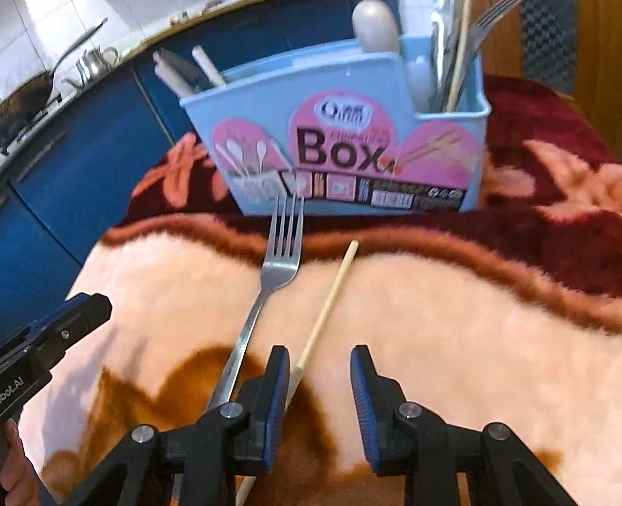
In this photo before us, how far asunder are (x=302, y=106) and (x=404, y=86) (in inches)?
2.17

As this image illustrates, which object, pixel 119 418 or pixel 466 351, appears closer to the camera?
pixel 466 351

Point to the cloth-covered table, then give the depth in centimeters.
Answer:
[536, 355], 10.6 centimeters

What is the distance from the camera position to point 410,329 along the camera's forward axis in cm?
13.6

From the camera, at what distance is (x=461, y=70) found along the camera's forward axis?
5.72 inches

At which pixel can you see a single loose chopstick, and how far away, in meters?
(325, 312), 0.155 meters

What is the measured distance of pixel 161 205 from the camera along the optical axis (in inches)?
12.16

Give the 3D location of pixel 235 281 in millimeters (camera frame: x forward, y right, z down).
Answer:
(190, -49, 18)

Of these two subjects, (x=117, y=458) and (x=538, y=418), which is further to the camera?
(x=538, y=418)

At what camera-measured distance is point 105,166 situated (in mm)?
561

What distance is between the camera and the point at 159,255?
23.4cm

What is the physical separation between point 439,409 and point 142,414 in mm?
168

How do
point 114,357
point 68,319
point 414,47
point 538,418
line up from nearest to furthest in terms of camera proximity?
point 538,418
point 68,319
point 414,47
point 114,357

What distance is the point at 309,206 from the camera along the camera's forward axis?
0.208 metres

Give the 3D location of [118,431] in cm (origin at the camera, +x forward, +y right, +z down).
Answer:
(13.9, -12.8, 11.3)

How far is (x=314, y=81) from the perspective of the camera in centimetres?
13.7

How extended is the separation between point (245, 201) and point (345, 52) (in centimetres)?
13.6

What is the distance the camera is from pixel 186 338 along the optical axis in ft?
0.563

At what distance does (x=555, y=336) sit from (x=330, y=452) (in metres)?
0.123
